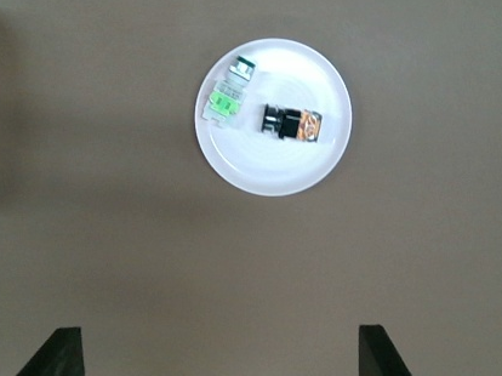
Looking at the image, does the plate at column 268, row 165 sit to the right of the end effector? yep
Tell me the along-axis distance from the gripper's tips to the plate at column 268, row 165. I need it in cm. 41.1
